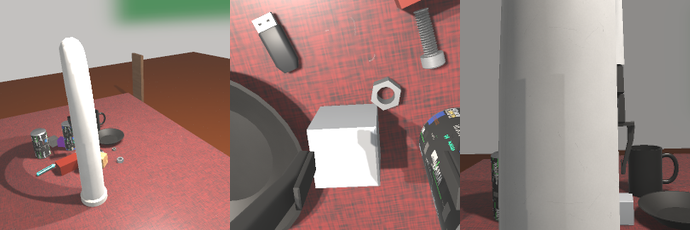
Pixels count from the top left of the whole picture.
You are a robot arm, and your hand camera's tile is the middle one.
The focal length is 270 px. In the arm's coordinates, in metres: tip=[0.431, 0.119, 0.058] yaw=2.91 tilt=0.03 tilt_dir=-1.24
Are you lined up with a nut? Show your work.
Nut: pixel (389, 101)
Spot straight below the gripper: (379, 90)
Gap right in the picture ~ 0.007 m
Gap up in the picture ~ -0.007 m
Picture right, in the arm's axes = (cos(yaw), sin(yaw)) = (cos(2.91), sin(2.91)) = (-0.973, 0.230)
Picture up, in the arm's axes = (-sin(yaw), cos(yaw)) = (-0.230, -0.973)
Move = gap right * picture right + gap up * picture up = 0.007 * (-0.973, 0.230) + (-0.007) * (-0.230, -0.973) = (-0.005, 0.008) m
New position = tip + move = (0.431, 0.119) + (-0.005, 0.008) = (0.426, 0.127) m
Length of the move = sqrt((-0.005)**2 + 0.008**2) = 0.009 m
Lined up (within 0.02 m)? 0.009 < 0.02, so yes
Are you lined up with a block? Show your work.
Block: pixel (346, 146)
Spot straight below the gripper: (379, 90)
Gap right in the picture ~ -0.020 m
Gap up in the picture ~ -0.022 m
Picture right, in the arm's axes = (cos(yaw), sin(yaw)) = (cos(2.91), sin(2.91)) = (-0.973, 0.230)
Picture up, in the arm's axes = (-sin(yaw), cos(yaw)) = (-0.230, -0.973)
Move = gap right * picture right + gap up * picture up = -0.020 * (-0.973, 0.230) + (-0.022) * (-0.230, -0.973) = (0.025, 0.017) m
New position = tip + move = (0.431, 0.119) + (0.025, 0.017) = (0.456, 0.136) m
Length of the move = sqrt(0.025**2 + 0.017**2) = 0.030 m
Lined up (within 0.02 m)? 0.030 >= 0.02, so no
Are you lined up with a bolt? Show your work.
Bolt: pixel (428, 41)
Spot straight below the gripper: (379, 90)
Gap right in the picture ~ 0.032 m
Gap up in the picture ~ 0.036 m
Picture right, in the arm's axes = (cos(yaw), sin(yaw)) = (cos(2.91), sin(2.91)) = (-0.973, 0.230)
Picture up, in the arm's axes = (-sin(yaw), cos(yaw)) = (-0.230, -0.973)
Move = gap right * picture right + gap up * picture up = 0.032 * (-0.973, 0.230) + 0.036 * (-0.230, -0.973) = (-0.039, -0.028) m
New position = tip + move = (0.431, 0.119) + (-0.039, -0.028) = (0.392, 0.091) m
Length of the move = sqrt((-0.039)**2 + (-0.028)**2) = 0.048 m
Lined up (within 0.02 m)? 0.048 >= 0.02, so no
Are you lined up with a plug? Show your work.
Plug: pixel (276, 42)
Spot straight below the gripper: (379, 90)
Gap right in the picture ~ -0.069 m
Gap up in the picture ~ 0.035 m
Picture right, in the arm's axes = (cos(yaw), sin(yaw)) = (cos(2.91), sin(2.91)) = (-0.973, 0.230)
Picture up, in the arm's axes = (-sin(yaw), cos(yaw)) = (-0.230, -0.973)
Move = gap right * picture right + gap up * picture up = -0.069 * (-0.973, 0.230) + 0.035 * (-0.230, -0.973) = (0.059, -0.050) m
New position = tip + move = (0.431, 0.119) + (0.059, -0.050) = (0.490, 0.069) m
Length of the move = sqrt(0.059**2 + (-0.050)**2) = 0.077 m
Lined up (within 0.02 m)? 0.077 >= 0.02, so no
